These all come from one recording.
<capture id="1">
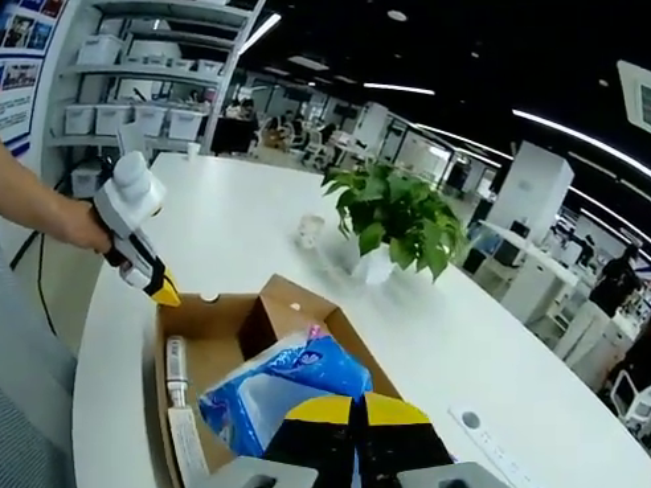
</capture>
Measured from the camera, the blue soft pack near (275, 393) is 110 mm away.
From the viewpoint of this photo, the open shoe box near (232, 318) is 396 mm away.
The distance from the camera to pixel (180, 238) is 624 mm.
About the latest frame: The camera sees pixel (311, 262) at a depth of 734 mm.
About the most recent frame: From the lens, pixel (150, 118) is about 1741 mm away.
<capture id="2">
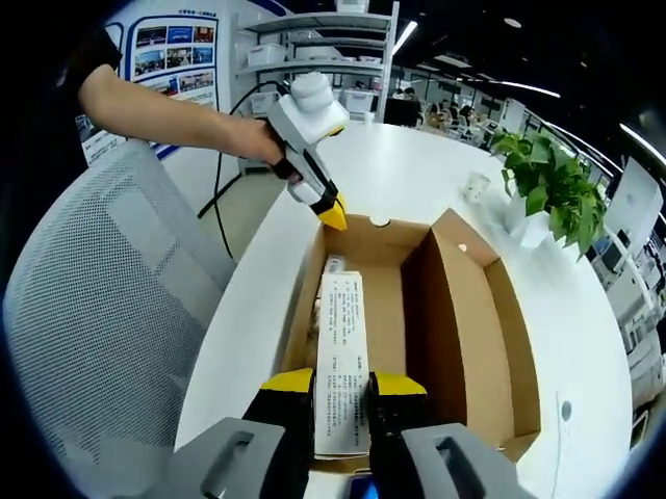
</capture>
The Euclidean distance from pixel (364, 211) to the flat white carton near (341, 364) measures 389 mm.
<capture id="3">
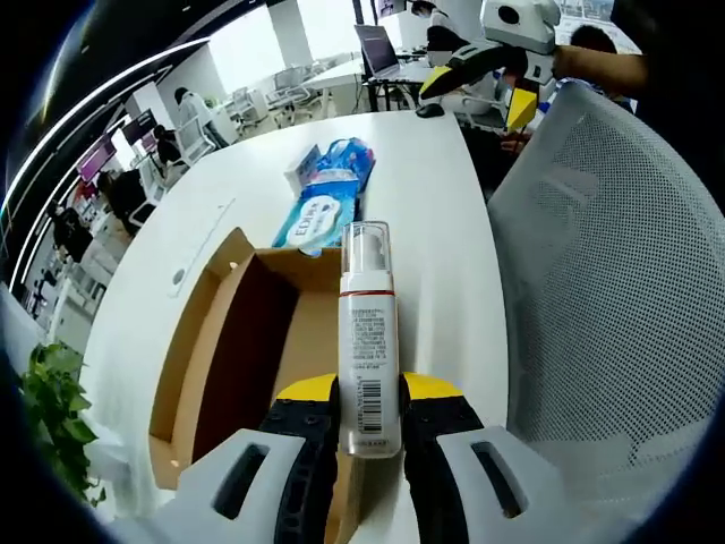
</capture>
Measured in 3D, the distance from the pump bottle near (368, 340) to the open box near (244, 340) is 192 mm.
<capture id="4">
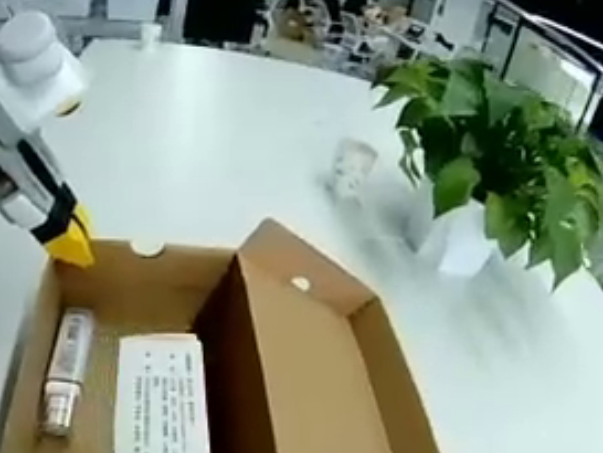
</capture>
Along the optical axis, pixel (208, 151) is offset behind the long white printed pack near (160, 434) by 659 mm.
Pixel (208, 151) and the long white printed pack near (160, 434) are 694 mm apart.
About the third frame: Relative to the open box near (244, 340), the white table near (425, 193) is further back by 173 mm.
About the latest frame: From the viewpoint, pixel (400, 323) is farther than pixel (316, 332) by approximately 143 mm.
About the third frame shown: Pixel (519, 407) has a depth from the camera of 201 mm.
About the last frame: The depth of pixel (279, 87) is 1308 mm.
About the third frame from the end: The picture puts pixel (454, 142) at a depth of 1190 mm.
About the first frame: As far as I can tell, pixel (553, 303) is 2390 mm from the camera.
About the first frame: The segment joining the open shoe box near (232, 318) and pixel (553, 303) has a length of 3448 mm.
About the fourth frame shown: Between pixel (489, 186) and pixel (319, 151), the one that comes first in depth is pixel (489, 186).
